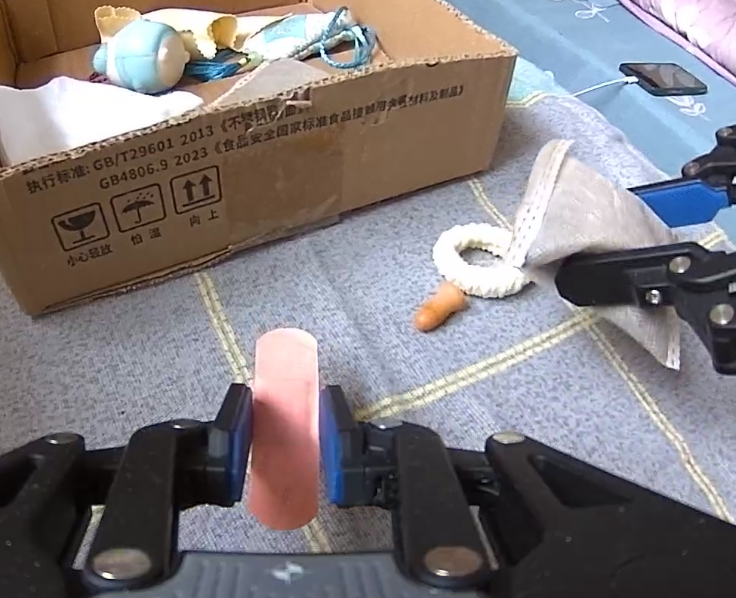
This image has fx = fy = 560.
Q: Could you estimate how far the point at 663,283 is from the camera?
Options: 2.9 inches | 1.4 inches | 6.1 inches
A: 6.1 inches
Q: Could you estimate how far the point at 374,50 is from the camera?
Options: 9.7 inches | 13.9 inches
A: 13.9 inches
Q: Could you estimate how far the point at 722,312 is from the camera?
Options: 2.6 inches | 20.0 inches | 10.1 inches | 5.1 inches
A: 5.1 inches
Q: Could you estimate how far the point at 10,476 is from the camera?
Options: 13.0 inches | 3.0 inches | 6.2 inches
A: 3.0 inches
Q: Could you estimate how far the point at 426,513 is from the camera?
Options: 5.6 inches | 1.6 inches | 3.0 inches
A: 3.0 inches
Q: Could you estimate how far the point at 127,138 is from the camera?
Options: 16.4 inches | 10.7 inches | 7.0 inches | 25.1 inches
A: 7.0 inches
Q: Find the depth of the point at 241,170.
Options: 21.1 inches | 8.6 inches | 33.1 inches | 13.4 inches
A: 8.6 inches
